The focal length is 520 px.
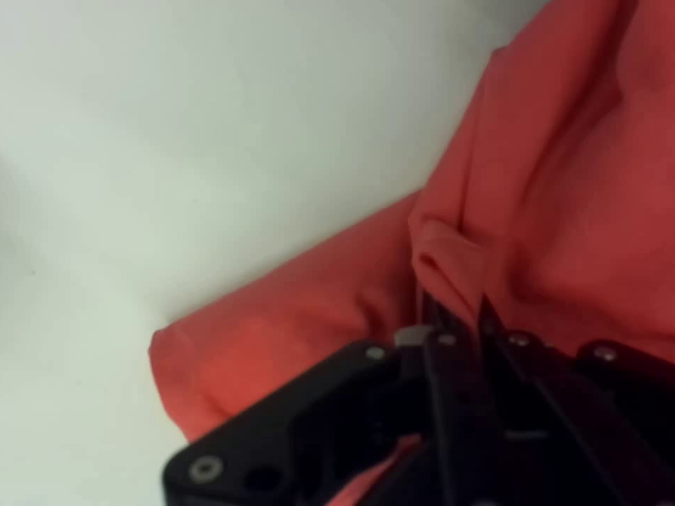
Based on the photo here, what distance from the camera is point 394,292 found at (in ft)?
0.582

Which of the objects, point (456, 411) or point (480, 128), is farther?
point (480, 128)

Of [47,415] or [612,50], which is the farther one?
[47,415]

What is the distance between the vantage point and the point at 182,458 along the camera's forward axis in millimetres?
89

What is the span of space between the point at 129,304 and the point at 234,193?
0.066 metres

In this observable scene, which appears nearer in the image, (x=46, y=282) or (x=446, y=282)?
(x=446, y=282)

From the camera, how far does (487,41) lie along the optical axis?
0.193 m

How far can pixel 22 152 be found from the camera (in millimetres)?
212

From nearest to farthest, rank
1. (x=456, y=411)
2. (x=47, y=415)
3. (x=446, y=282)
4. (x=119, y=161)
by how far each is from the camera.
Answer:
(x=456, y=411)
(x=446, y=282)
(x=119, y=161)
(x=47, y=415)

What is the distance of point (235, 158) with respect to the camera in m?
0.207

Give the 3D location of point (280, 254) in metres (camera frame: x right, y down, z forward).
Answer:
(-0.023, 0.001, 0.212)

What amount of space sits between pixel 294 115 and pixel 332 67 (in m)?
0.023

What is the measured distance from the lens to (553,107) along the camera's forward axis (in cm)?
15.8

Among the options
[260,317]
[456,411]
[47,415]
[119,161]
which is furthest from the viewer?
[47,415]

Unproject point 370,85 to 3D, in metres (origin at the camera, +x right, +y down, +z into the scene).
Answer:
(0.013, -0.065, 0.198)

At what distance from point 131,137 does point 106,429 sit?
128mm

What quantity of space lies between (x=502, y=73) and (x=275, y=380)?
0.125 m

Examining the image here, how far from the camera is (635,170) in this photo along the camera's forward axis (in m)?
0.153

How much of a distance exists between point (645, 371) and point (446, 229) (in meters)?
0.075

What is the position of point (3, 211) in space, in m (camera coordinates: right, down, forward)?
(-0.137, -0.017, 0.217)

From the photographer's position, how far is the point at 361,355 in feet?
0.387

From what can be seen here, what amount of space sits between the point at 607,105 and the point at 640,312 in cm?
6.7

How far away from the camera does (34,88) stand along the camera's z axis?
20.7 cm
